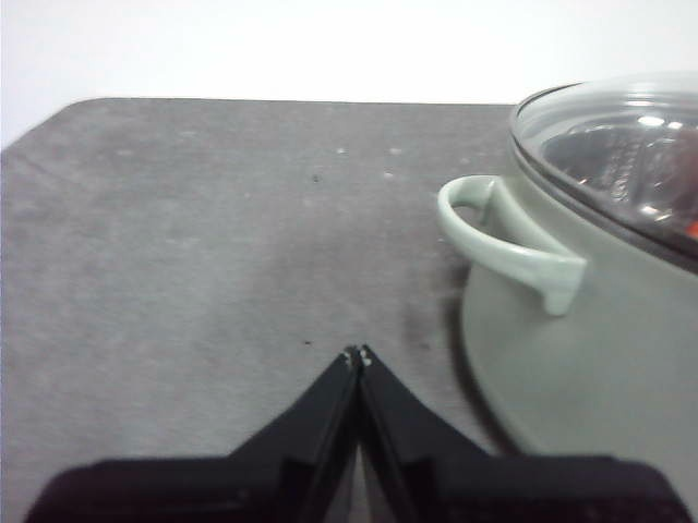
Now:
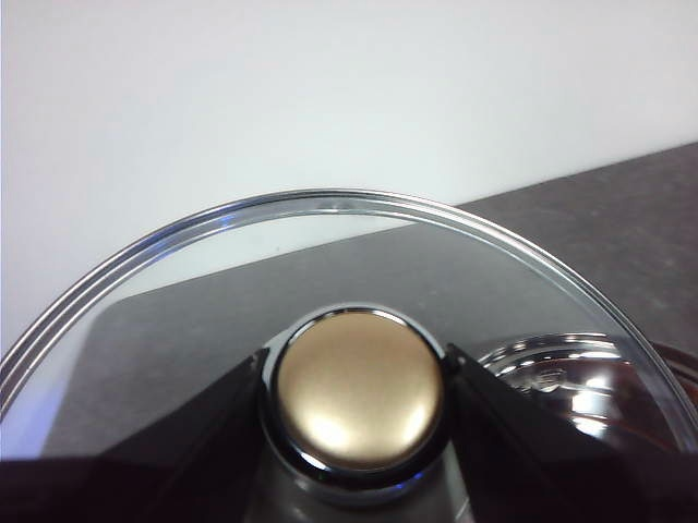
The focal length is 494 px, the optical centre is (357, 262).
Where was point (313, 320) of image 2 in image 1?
moved
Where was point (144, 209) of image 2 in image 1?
out of view
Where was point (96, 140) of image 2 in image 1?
out of view
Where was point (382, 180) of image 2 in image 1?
[444, 29]
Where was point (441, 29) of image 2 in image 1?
out of view
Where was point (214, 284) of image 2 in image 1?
[219, 104]
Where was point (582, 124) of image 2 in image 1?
[683, 32]
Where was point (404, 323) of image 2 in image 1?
moved
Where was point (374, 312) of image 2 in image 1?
moved
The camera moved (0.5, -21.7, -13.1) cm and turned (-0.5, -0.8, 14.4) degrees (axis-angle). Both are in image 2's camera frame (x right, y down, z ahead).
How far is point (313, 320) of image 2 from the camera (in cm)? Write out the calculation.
In image 1: it moved, so can't triangulate
Estimated depth ~ 11.2 cm
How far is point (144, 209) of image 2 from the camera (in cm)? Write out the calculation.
In image 1: out of view, so can't triangulate
Estimated depth ~ 77.2 cm
